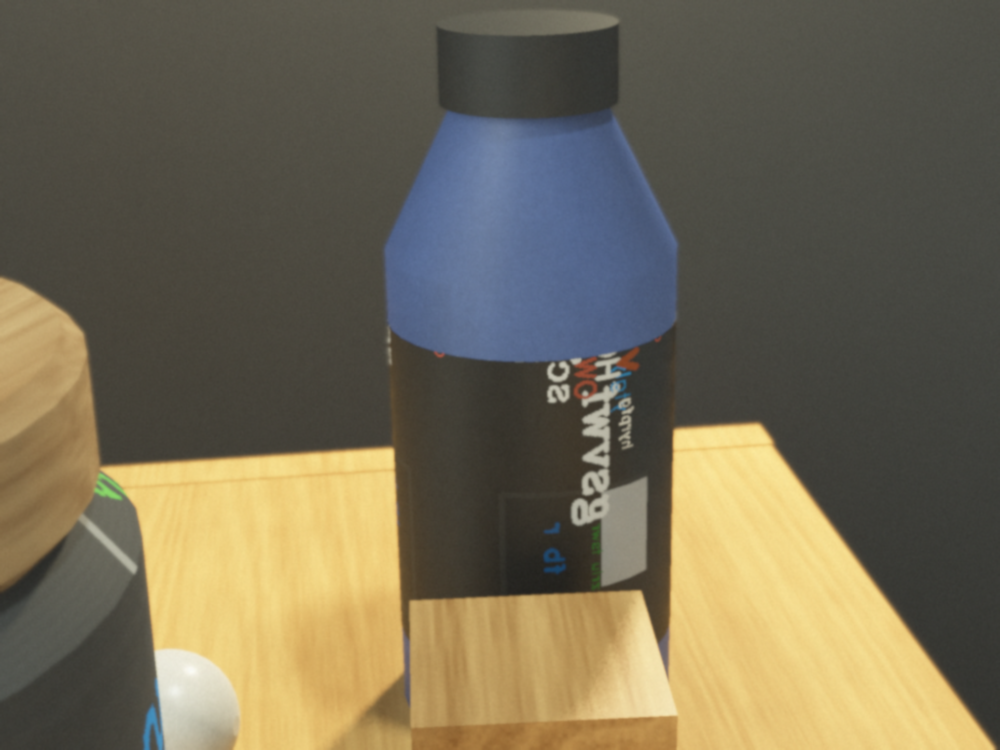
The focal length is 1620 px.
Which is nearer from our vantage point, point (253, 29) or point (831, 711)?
point (831, 711)

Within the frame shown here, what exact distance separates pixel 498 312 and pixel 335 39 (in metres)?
0.411

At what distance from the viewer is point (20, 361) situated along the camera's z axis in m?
0.134

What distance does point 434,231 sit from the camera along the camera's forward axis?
26.2 centimetres

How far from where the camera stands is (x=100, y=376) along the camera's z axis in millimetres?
658

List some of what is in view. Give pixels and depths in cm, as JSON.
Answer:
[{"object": "bottle", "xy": [531, 330], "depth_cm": 25.7}]

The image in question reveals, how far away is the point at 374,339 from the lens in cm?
69.0

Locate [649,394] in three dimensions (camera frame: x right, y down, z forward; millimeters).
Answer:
(25, 3, 270)

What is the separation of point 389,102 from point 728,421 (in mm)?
225

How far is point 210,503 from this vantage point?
0.388 m

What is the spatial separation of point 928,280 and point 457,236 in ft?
1.809

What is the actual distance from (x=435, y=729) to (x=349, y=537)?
14.6cm

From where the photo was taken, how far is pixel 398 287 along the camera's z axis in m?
0.268

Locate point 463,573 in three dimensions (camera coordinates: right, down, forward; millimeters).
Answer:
(-6, 34, 275)

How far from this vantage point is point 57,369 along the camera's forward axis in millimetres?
134

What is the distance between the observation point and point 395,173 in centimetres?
66.9

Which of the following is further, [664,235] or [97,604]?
[664,235]

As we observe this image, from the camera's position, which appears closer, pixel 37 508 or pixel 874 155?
pixel 37 508
